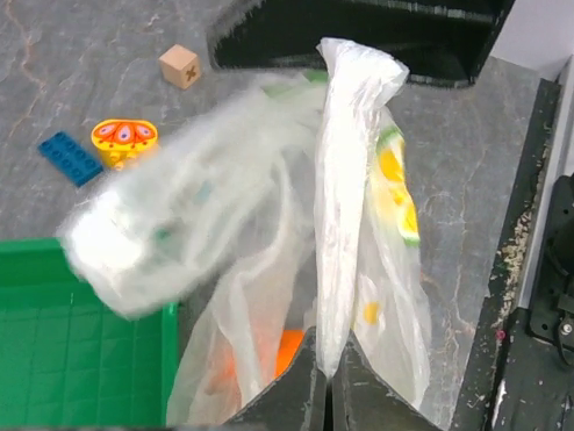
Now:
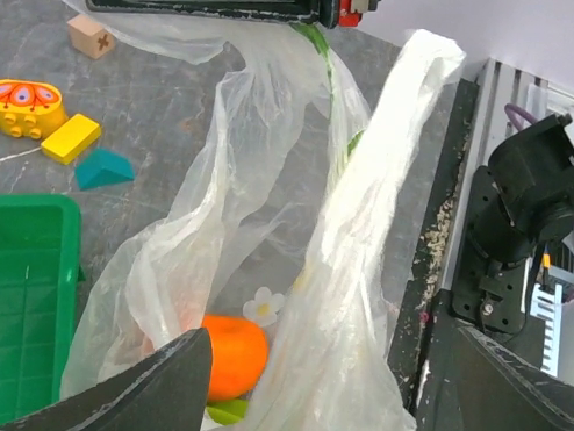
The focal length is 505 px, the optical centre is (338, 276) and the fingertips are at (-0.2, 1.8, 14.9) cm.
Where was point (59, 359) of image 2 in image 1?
[166, 383]
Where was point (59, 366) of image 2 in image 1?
[166, 392]
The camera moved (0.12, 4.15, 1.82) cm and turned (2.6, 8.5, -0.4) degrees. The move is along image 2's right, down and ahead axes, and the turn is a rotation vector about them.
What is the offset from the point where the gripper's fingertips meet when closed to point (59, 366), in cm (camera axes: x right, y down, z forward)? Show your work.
Same point in image 1: (166, 392)
Lens distortion: small
Corrected for the turn = (166, 392) rotated by (-2.6, -8.5, 0.4) degrees = (74, 423)
Disparity in y = 423 - 366 = 57 px
Pixels from centre = 423 - 276 = 147 px
Depth = (focal length * move down - pixels from centre * move ahead) / disparity = (505 * 4.15 - 147 * 1.82) / 57 = (2095.75 - 267.54) / 57 = 1828.21 / 57 = 32.1 cm
Right of the camera ~ -17.9 cm
Down from the camera ~ 5.8 cm
From the fingertips = (right, down, depth) - fingertips = (-17.9, 5.8, 32.1) - (-0.2, 1.8, 14.9) = (-17.7, 4.0, 17.2) cm
Between the fingers? no
